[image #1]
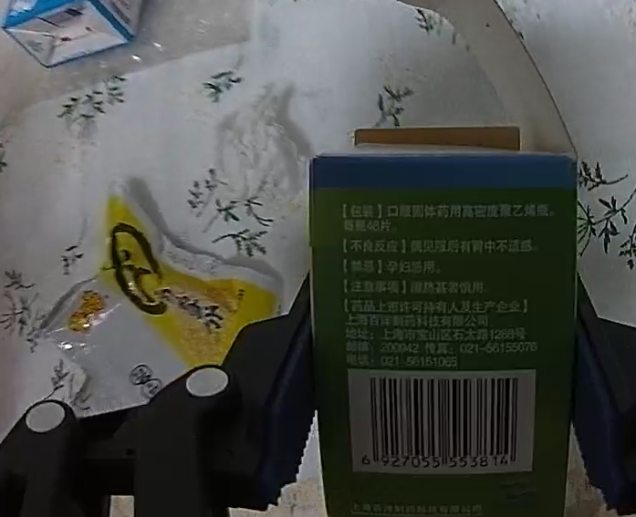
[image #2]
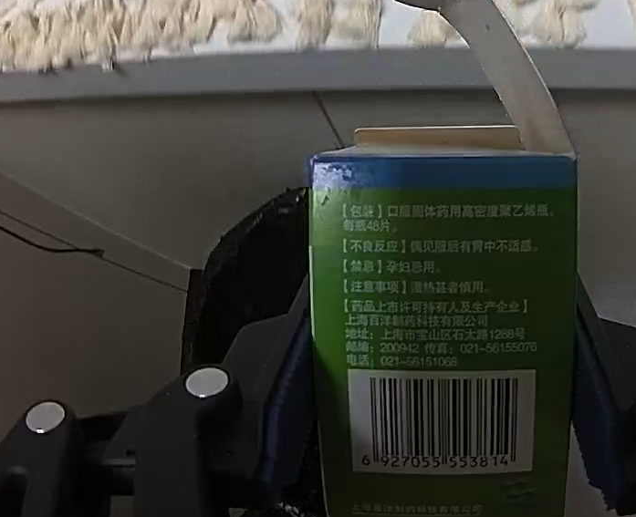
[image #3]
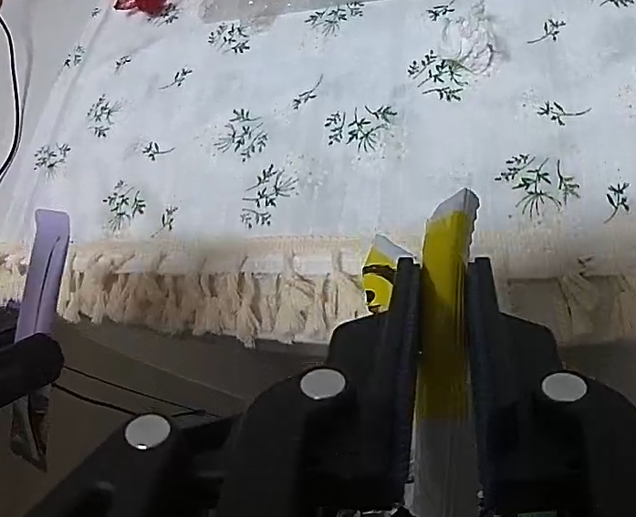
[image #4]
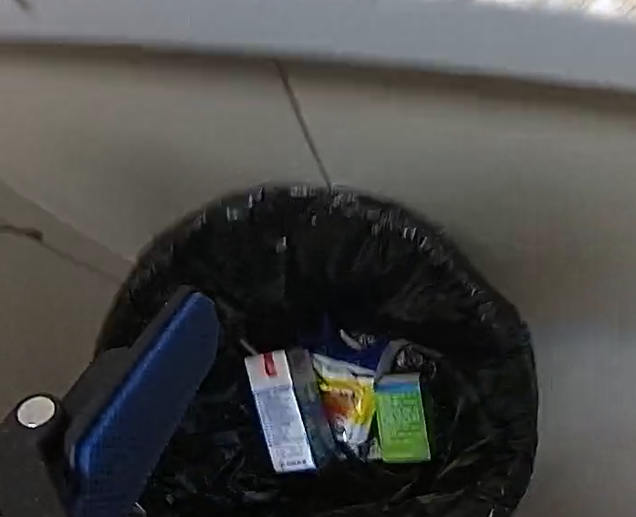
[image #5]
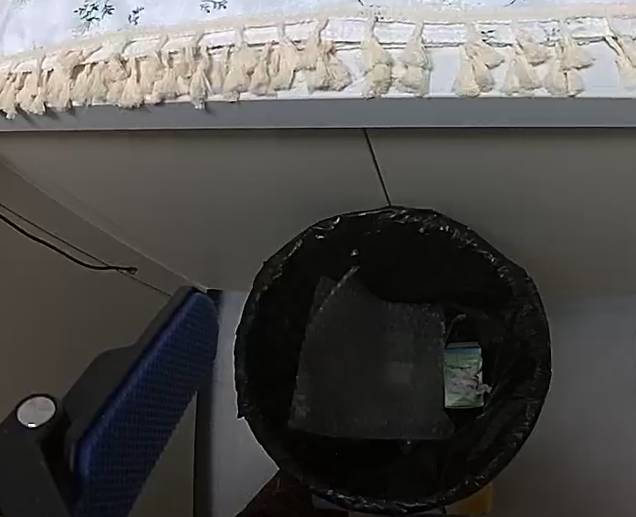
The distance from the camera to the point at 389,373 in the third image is 90 mm.
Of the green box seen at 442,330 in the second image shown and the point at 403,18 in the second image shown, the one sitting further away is the point at 403,18 in the second image shown.
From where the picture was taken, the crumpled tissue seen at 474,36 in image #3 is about 336 mm away.
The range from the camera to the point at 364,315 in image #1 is 97 mm.
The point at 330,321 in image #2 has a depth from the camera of 99 mm.
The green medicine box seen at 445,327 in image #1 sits 94 mm from the camera.
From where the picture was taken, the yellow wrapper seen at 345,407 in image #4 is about 550 mm away.
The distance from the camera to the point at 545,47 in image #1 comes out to 200 mm.
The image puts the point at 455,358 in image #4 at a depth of 415 mm.
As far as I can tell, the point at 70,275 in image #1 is 261 mm from the camera.
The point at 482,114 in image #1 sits 207 mm from the camera.
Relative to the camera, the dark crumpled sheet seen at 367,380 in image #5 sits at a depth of 630 mm.
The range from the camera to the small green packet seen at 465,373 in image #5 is 656 mm.
